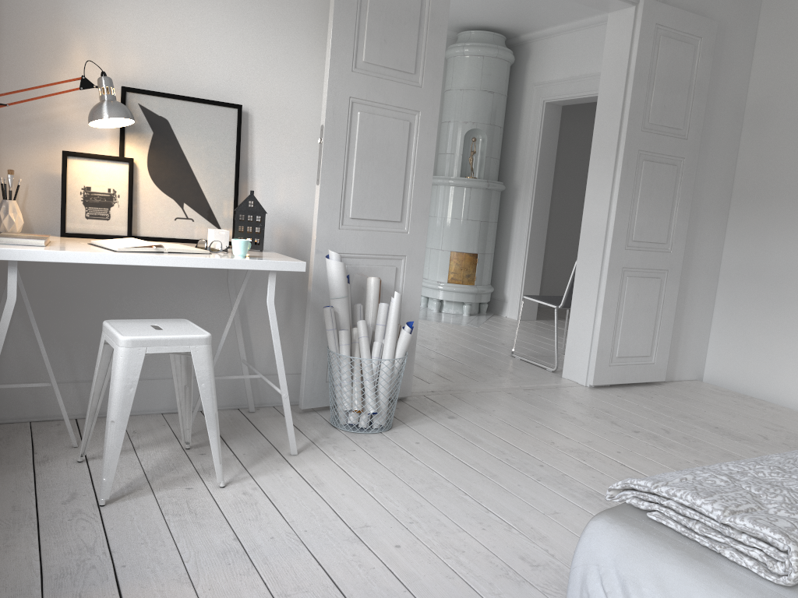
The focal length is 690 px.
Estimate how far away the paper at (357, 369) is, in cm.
316.5
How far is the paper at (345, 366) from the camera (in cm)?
312.1
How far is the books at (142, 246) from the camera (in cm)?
252.6
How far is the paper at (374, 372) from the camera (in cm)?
319.6
